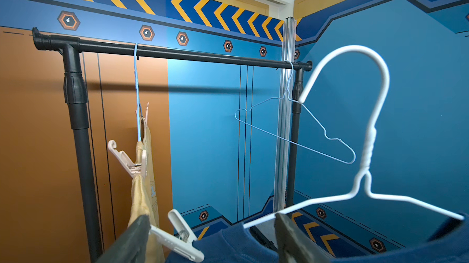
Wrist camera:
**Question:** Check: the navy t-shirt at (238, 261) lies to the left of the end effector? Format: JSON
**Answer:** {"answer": false}

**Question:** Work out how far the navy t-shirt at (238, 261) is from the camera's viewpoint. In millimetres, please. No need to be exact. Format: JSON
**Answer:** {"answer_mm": 178}

